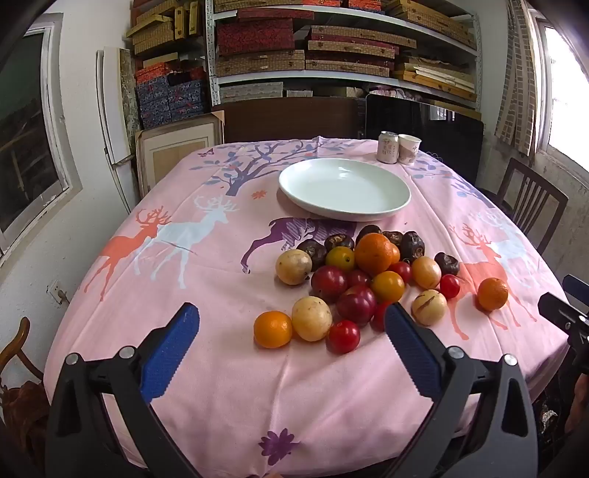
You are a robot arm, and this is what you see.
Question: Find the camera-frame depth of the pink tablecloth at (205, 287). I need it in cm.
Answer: around 25.9 centimetres

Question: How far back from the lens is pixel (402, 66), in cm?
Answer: around 100.8 centimetres

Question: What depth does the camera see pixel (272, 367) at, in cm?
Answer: around 18.2 centimetres

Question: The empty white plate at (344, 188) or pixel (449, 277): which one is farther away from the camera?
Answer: the empty white plate at (344, 188)

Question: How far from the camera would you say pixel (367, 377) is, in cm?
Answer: around 16.5 centimetres

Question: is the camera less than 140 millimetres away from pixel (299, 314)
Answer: no

